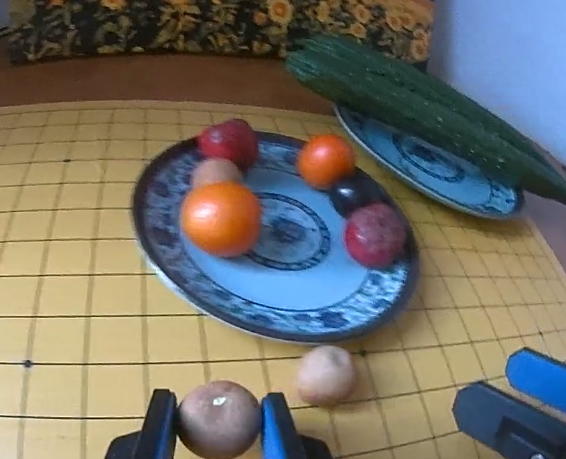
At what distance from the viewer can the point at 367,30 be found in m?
0.449

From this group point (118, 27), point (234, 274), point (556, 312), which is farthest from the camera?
point (118, 27)

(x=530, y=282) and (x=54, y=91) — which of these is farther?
(x=54, y=91)

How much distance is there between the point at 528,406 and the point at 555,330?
0.555ft

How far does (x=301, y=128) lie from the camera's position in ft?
1.013

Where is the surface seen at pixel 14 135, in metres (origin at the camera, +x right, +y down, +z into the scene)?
(-0.174, -0.071, 0.227)

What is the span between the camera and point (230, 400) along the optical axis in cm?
10.3

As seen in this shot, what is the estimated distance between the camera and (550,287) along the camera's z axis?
26.4 cm

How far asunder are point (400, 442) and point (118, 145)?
226 millimetres

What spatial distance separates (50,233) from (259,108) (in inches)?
7.67

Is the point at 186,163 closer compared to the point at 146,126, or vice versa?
the point at 186,163

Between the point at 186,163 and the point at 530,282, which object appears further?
the point at 530,282

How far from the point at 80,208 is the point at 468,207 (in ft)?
0.792

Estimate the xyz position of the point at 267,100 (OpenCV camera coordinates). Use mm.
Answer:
(-10, -111, 339)

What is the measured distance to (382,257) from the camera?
19.5 centimetres

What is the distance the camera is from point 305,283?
7.50 inches

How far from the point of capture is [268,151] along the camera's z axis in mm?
255

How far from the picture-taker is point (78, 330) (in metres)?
0.145

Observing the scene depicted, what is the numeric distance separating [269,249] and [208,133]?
71 millimetres

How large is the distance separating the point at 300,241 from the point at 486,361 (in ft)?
0.394

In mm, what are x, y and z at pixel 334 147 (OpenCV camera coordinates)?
(29, -46, 226)

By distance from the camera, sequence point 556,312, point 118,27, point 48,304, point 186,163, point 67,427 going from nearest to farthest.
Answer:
point 67,427
point 48,304
point 186,163
point 556,312
point 118,27

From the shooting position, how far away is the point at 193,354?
15.3 cm
